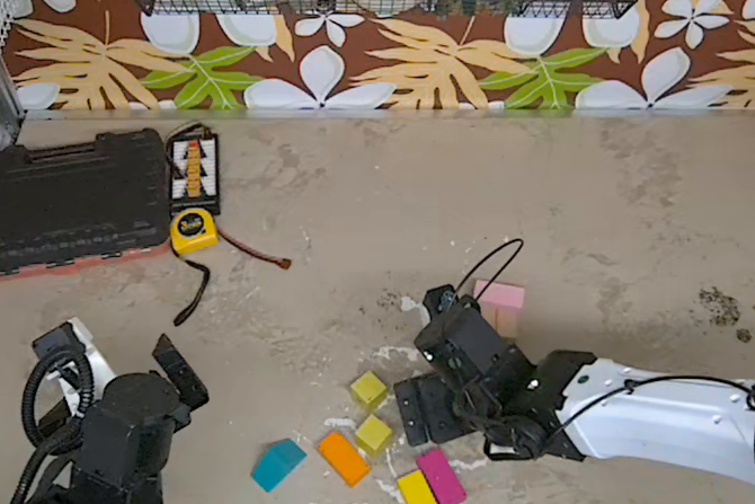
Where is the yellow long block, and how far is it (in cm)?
(422, 502), 86.6 cm
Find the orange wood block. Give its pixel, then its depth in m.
(332, 445), 0.902 m
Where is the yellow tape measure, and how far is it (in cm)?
(193, 230), 106.6 cm
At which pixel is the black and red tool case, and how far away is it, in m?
(12, 208), 1.065 m
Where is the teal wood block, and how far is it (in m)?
(281, 460), 0.881 m
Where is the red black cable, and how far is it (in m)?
(284, 262), 1.066 m
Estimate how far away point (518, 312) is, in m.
0.99
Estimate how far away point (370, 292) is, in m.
1.04
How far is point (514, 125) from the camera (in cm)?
122.1
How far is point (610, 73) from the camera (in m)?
1.21
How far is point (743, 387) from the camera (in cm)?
53.4
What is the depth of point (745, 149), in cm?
120.5
